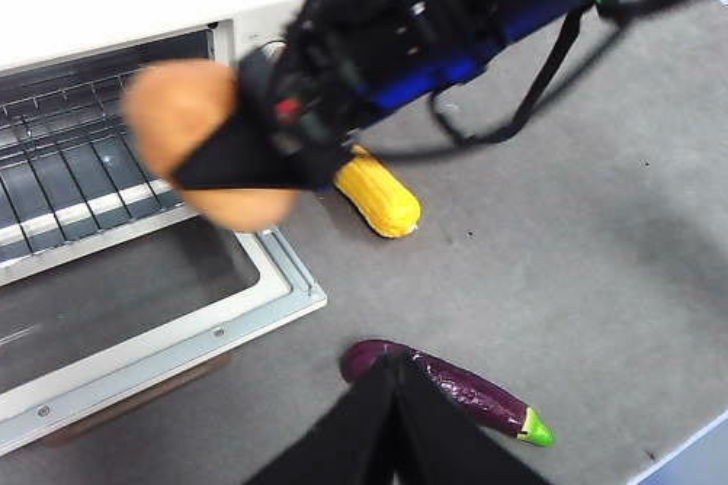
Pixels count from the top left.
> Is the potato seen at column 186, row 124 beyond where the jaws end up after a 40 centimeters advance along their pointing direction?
no
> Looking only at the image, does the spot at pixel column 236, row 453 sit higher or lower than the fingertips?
lower
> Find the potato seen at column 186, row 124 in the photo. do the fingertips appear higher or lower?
lower
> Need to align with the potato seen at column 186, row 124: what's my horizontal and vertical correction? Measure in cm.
left: 10.3 centimeters; up: 1.1 centimeters
